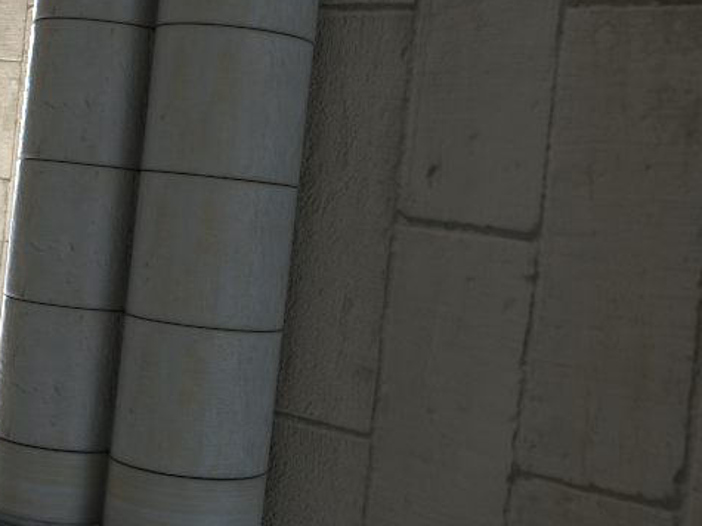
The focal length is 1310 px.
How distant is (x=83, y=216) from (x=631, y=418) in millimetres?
885

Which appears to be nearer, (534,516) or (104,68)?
(534,516)

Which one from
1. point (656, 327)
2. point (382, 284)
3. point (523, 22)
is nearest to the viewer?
point (656, 327)

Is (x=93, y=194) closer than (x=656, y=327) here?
No

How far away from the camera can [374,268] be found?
2.10 metres

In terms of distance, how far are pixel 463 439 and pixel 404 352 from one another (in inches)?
6.4

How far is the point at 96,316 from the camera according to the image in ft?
6.84

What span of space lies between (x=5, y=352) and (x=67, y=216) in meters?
0.26

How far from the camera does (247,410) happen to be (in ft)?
6.70

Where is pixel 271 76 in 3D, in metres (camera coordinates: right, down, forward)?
(-0.12, -0.29, 2.01)

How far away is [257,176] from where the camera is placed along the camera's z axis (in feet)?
6.61

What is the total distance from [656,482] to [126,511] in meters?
0.79

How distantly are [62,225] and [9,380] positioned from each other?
10.8 inches

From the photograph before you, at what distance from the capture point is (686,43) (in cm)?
182

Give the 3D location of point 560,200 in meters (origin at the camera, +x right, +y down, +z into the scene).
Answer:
(0.30, -0.09, 1.92)

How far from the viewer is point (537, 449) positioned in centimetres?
192

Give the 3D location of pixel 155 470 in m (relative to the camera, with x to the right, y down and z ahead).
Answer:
(-0.30, 0.32, 2.01)

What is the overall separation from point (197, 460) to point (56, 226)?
1.43 feet

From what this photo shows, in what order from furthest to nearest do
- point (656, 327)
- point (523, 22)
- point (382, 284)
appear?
point (382, 284), point (523, 22), point (656, 327)

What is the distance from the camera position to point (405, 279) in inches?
81.3

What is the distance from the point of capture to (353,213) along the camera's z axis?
2.13 metres

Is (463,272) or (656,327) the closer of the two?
(656,327)

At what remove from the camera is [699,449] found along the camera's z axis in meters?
1.79
